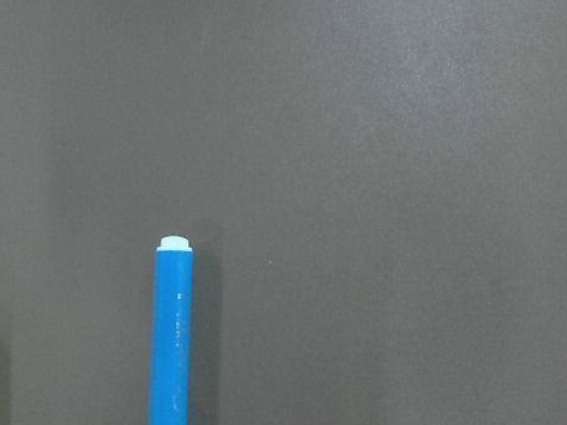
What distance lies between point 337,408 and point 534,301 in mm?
95

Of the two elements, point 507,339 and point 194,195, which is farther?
point 194,195

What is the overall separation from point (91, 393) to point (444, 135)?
19.2 cm

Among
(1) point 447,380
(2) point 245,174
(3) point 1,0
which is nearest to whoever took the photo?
(1) point 447,380

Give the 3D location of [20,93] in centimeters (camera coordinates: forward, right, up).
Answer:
(26.8, -12.7, 5.8)

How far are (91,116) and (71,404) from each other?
130mm

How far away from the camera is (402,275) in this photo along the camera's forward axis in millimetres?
240

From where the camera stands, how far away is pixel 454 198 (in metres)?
0.243

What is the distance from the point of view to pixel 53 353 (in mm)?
248

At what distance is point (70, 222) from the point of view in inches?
10.09

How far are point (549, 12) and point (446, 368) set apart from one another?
169mm

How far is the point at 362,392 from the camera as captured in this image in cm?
23.5

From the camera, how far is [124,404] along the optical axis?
9.53 inches

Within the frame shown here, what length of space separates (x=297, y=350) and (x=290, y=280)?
2.9 centimetres

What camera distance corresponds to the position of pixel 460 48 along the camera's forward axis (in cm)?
25.3

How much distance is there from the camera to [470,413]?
23.0 centimetres

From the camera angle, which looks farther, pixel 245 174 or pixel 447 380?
pixel 245 174

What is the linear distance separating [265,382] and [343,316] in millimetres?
43

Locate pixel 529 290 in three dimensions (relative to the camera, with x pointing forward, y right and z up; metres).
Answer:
(0.235, 0.105, -0.033)

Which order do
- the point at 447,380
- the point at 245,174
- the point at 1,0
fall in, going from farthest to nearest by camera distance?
the point at 1,0, the point at 245,174, the point at 447,380

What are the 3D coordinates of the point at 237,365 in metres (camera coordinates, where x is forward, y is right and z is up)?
(0.240, -0.019, -0.065)

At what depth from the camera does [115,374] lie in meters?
0.244

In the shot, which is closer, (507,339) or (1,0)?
(507,339)
